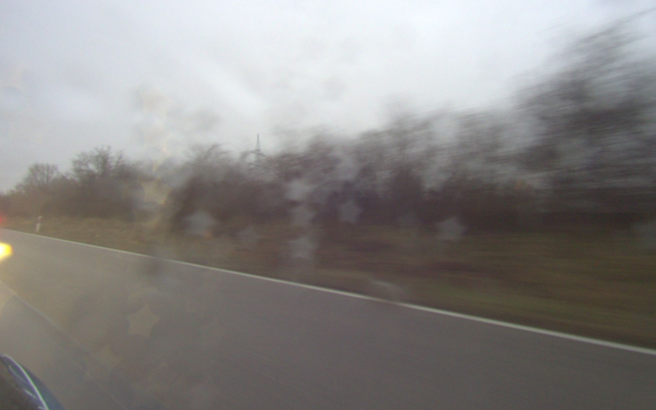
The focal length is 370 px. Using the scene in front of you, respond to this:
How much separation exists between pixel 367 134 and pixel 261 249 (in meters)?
5.42

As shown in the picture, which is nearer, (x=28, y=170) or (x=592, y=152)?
(x=592, y=152)

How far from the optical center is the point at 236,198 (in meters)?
16.5

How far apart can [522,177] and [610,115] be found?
2.09 metres

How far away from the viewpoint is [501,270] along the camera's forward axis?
760 centimetres

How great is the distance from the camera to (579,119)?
27.1 ft

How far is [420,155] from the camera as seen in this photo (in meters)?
11.2

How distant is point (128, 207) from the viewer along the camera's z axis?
2466 centimetres

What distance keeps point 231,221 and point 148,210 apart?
424 inches

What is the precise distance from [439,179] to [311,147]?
5.86m

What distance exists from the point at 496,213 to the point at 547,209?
3.73ft

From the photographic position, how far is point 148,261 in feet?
34.6

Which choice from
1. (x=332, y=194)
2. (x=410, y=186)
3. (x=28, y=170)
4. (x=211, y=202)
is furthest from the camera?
(x=28, y=170)

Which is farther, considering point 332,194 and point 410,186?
point 332,194

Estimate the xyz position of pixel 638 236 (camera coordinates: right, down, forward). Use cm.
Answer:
(598, 58, 716)

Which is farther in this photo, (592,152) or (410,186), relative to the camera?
(410,186)

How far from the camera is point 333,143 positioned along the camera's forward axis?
1287cm

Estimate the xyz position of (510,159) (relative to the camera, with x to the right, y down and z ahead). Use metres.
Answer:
(4.50, -1.08, 9.09)

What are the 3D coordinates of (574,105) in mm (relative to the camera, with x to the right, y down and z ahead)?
(5630, -2219, 8445)

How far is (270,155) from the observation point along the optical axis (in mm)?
17447

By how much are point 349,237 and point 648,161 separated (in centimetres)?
707

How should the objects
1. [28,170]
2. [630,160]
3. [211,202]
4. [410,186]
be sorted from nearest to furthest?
[630,160]
[410,186]
[211,202]
[28,170]

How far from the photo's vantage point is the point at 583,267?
6950mm
